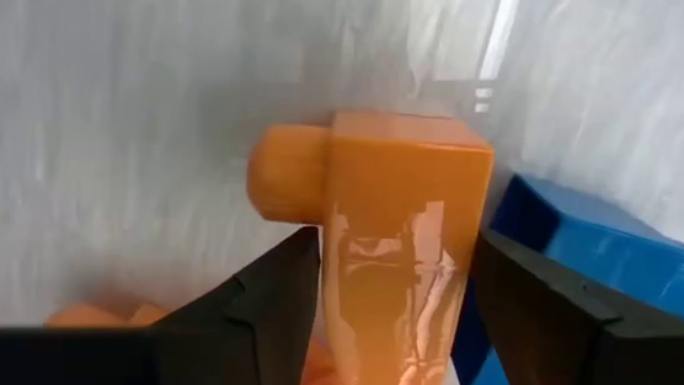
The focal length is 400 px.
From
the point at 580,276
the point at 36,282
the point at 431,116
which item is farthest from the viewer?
the point at 36,282

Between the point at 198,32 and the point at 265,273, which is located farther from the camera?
the point at 198,32

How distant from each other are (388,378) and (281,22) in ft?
0.336

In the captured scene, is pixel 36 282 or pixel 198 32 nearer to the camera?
pixel 198 32

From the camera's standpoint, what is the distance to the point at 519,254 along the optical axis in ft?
0.285

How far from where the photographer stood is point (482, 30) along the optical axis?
0.365 feet

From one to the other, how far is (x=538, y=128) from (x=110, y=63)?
0.129 m

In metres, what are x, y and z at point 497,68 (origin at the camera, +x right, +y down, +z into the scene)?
(0.046, -0.037, 0.115)

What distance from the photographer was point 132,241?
0.137 meters

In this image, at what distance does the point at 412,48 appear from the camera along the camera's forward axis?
11.3 cm

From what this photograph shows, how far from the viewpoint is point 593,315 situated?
61 millimetres

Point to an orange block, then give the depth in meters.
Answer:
(401, 246), 0.095 meters

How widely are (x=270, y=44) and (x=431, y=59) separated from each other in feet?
0.153

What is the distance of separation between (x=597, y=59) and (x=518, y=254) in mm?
69

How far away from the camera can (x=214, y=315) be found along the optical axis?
62 millimetres

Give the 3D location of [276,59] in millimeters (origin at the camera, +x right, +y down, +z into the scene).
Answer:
(-19, -38, 115)

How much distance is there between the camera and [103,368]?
35 millimetres

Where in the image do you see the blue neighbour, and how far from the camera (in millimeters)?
(592,258), 101 millimeters

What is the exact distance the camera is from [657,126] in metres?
0.121
